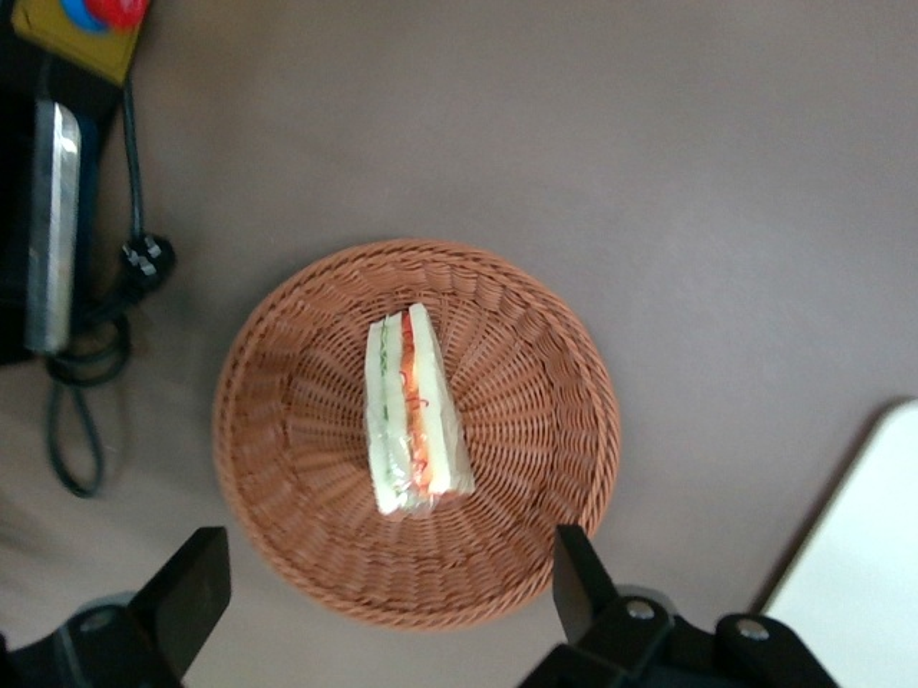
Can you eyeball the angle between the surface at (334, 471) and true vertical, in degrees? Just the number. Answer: 82
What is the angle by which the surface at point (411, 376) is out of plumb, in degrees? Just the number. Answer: 46
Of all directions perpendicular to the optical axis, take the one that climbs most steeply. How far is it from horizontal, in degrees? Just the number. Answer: 8
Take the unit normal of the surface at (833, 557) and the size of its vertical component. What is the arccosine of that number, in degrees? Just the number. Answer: 1
